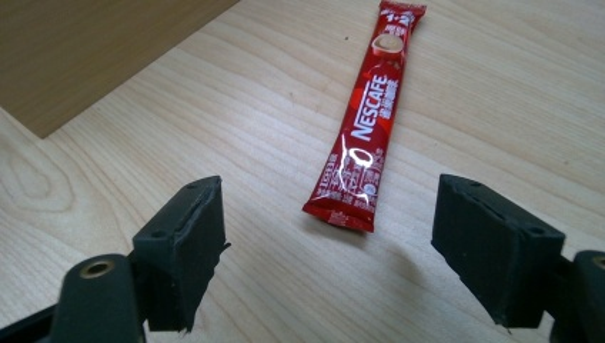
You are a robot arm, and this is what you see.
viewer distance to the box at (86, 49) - 6 inches.
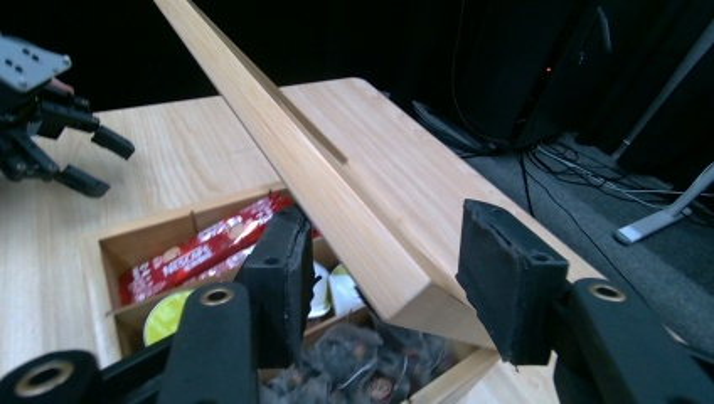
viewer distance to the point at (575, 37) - 52 inches.
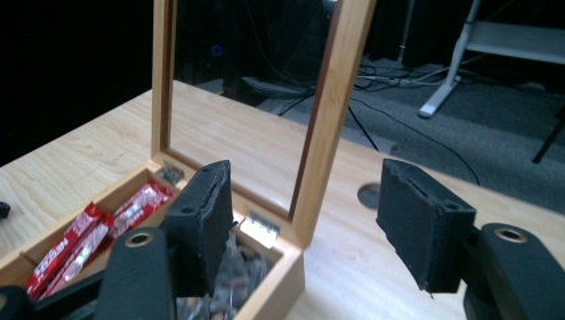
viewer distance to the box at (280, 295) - 10 inches.
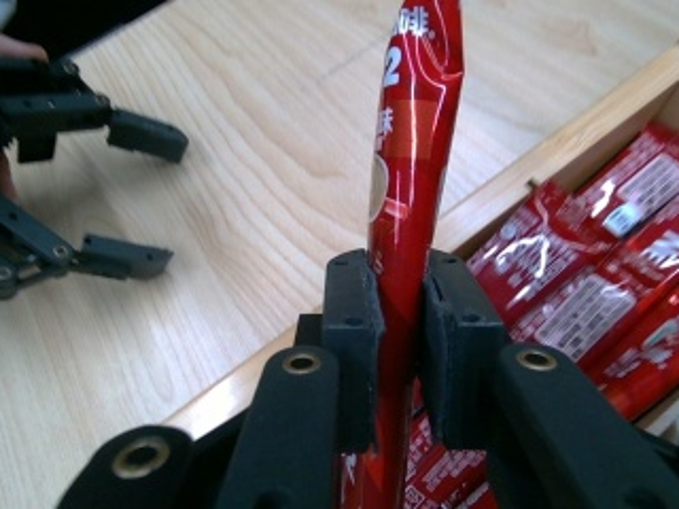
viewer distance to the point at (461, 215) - 6 inches.
